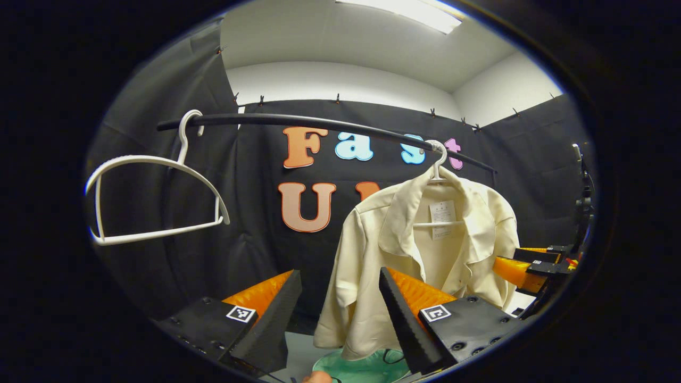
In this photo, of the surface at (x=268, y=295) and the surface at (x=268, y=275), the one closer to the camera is the surface at (x=268, y=295).
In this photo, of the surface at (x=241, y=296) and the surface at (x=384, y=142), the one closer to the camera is the surface at (x=241, y=296).
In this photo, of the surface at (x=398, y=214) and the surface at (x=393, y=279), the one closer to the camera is the surface at (x=393, y=279).
